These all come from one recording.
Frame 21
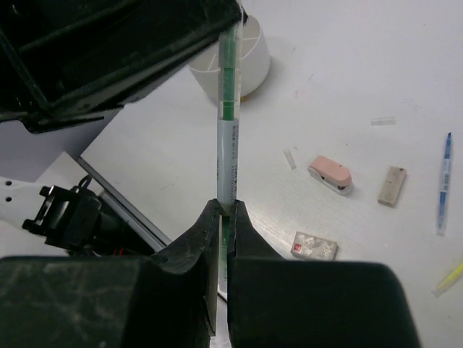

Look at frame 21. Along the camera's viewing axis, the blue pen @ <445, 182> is 0.36 m out.
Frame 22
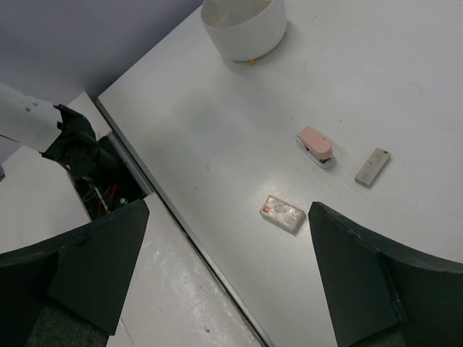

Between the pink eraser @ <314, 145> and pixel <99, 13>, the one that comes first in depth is the pink eraser @ <314, 145>.
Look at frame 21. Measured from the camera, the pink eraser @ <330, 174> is 0.38 m away.
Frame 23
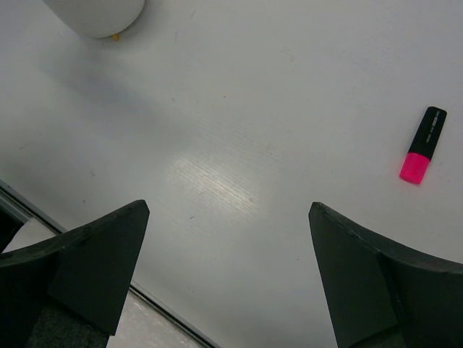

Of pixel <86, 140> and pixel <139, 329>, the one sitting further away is pixel <86, 140>.
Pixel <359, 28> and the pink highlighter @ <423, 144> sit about 0.20 m from each other.
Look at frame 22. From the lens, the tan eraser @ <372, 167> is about 0.37 m away.
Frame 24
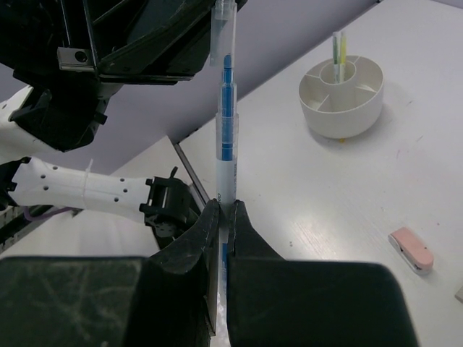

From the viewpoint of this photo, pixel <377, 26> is 0.69 m away.
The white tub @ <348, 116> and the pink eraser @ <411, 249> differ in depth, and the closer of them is the pink eraser.
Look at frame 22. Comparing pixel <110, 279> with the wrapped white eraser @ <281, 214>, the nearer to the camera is pixel <110, 279>.
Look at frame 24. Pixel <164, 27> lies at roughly 0.12 m from the camera.
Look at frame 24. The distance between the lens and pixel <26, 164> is 0.42 m.
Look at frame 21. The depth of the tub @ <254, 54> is 0.48 m.
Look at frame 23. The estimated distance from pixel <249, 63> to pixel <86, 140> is 0.27 m.
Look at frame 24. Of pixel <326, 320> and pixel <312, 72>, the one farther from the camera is pixel <312, 72>.
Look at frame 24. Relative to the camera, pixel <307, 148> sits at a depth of 0.58 m.
